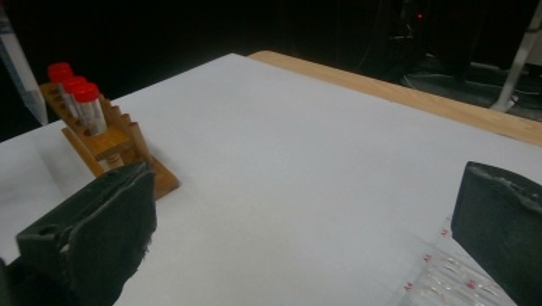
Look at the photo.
Along the camera's viewing axis, the spot at 419,243 is 268 millimetres out.
The camera is separated from the spot at 527,117 by 1453 millimetres.
The depth at the spot at 539,198 is 66 millimetres.
